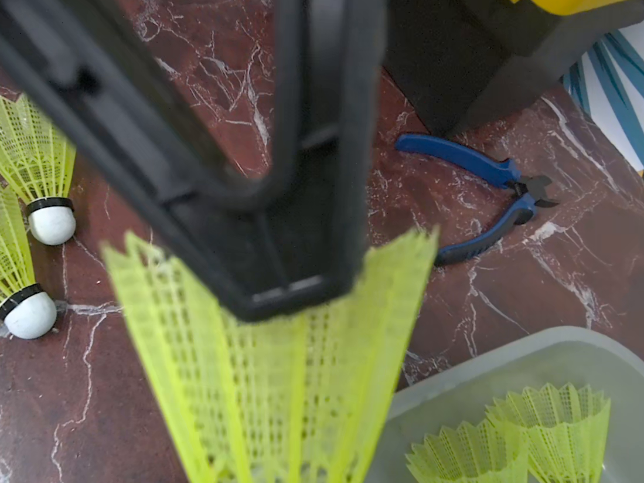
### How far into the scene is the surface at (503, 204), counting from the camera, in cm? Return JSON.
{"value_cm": 37.8}

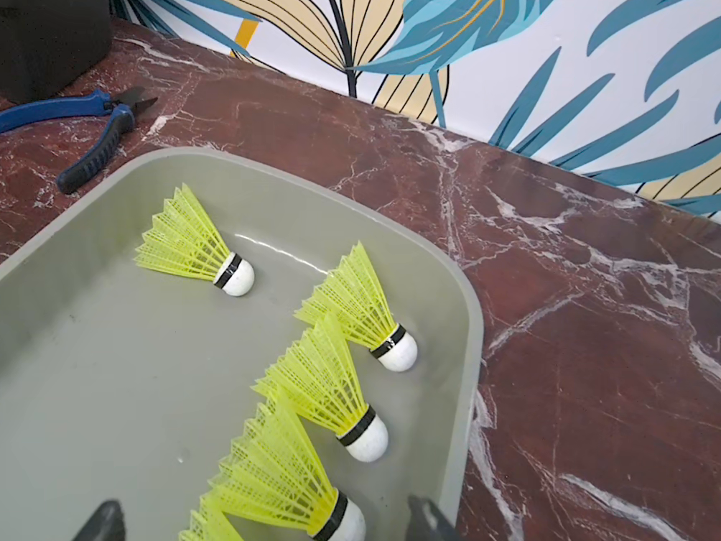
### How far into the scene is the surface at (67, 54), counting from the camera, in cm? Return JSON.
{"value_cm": 43.0}

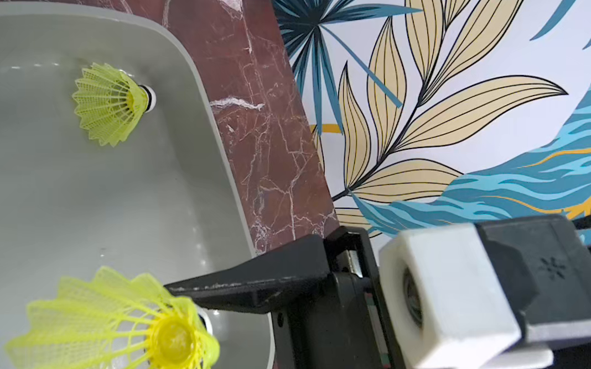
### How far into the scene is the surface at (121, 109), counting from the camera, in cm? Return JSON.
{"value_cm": 30.5}

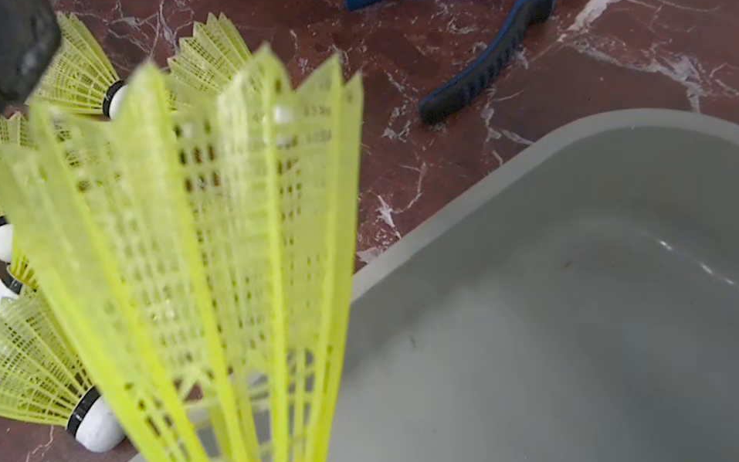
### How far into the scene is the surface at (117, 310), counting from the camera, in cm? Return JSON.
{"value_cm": 6.9}

